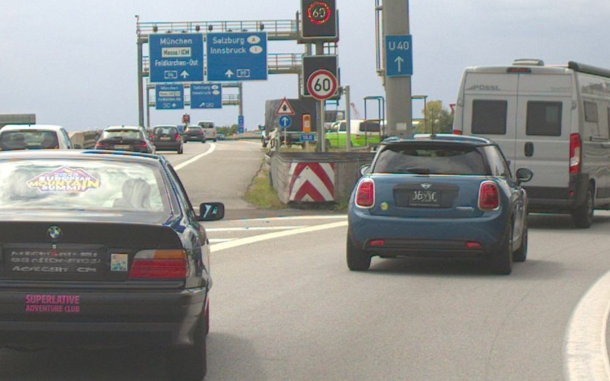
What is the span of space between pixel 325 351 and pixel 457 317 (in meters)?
2.96

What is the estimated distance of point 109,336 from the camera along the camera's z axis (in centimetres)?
1201

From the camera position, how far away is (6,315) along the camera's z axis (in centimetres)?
1208

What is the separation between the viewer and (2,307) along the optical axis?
12.0 metres

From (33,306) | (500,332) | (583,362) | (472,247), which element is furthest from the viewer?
(472,247)

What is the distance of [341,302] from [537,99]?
50.5 feet

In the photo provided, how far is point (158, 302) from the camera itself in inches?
477

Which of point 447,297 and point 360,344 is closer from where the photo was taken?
point 360,344

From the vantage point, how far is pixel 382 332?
16641mm

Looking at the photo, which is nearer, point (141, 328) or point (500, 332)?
point (141, 328)

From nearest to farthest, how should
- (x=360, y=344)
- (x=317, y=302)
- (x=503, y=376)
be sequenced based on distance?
1. (x=503, y=376)
2. (x=360, y=344)
3. (x=317, y=302)

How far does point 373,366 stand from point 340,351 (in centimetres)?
103

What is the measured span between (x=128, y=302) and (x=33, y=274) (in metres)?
0.57

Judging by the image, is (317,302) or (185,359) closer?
(185,359)

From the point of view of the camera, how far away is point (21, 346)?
1218 centimetres

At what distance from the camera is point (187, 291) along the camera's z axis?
12084 mm

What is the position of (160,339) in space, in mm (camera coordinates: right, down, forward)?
(-777, 797, 12059)

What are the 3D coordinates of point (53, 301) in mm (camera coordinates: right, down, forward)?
(-1359, 596, 12093)

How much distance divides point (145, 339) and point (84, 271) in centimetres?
50

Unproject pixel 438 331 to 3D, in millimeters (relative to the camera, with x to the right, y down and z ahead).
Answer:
(996, 1052, 16959)

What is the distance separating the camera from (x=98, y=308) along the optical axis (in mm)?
11985

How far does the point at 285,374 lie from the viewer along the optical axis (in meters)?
13.7

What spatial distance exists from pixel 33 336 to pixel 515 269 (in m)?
11.7
